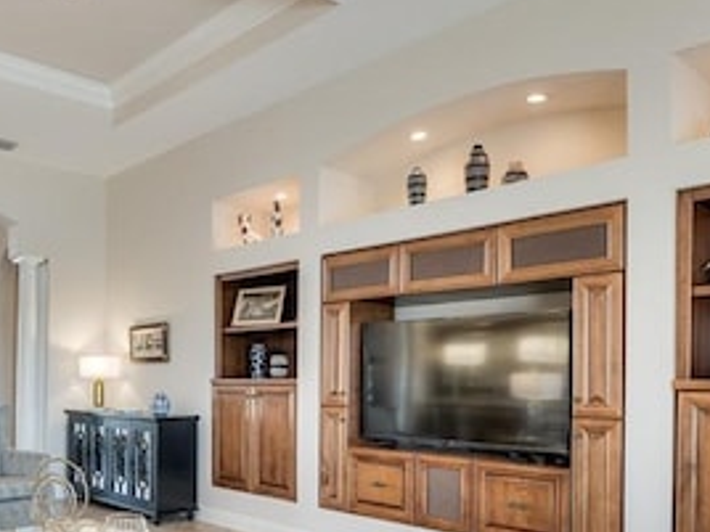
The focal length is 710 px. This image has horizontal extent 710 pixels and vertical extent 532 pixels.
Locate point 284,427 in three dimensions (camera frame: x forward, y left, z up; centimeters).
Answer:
(504, 52, -118)

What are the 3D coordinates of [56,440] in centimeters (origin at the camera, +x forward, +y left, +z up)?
(596, 274, -160)

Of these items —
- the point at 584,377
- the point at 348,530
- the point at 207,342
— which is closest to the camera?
the point at 584,377

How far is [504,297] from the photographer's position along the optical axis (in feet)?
14.6

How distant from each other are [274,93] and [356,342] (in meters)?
1.87

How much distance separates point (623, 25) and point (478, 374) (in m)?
1.83

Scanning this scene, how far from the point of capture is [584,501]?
3.71 metres

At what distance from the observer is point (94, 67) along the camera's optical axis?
200 inches

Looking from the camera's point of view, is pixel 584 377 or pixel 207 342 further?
pixel 207 342

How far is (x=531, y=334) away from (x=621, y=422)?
0.65 meters

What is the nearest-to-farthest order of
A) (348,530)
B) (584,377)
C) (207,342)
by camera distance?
1. (584,377)
2. (348,530)
3. (207,342)

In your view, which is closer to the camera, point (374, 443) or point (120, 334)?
point (374, 443)

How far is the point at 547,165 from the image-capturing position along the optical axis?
15.2ft

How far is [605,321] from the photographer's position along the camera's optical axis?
3799 millimetres

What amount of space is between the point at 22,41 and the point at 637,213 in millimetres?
3771

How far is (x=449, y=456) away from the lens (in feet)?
14.0

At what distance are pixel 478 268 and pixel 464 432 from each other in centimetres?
95

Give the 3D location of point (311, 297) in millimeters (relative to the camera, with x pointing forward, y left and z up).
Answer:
(4995, 336, -238)

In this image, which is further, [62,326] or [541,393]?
[62,326]

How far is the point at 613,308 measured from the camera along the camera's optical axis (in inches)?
149

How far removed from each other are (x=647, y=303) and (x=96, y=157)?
4.58m

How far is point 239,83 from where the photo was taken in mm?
4992

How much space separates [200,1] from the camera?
4419 millimetres
